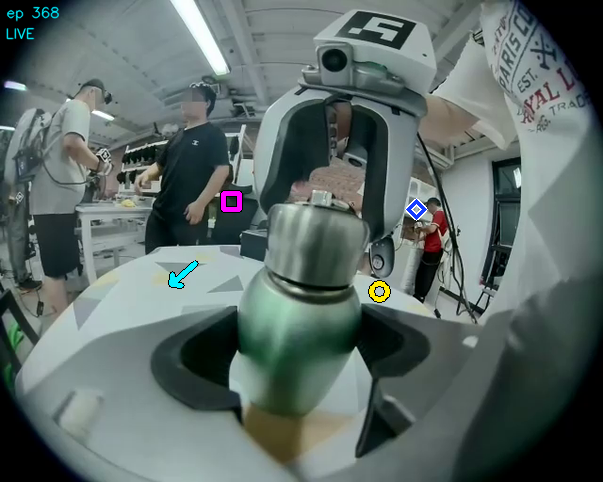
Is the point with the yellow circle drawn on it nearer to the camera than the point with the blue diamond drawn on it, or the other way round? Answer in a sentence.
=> For the point with the blue diamond drawn on it versus the point with the yellow circle drawn on it, closer to the camera is the point with the yellow circle drawn on it.
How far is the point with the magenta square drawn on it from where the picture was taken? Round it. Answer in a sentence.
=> The point with the magenta square drawn on it is at a depth of 1.6 m.
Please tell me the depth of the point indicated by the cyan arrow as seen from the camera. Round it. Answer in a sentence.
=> Looking through the camera, the point indicated by the cyan arrow is about 0.2 m away.
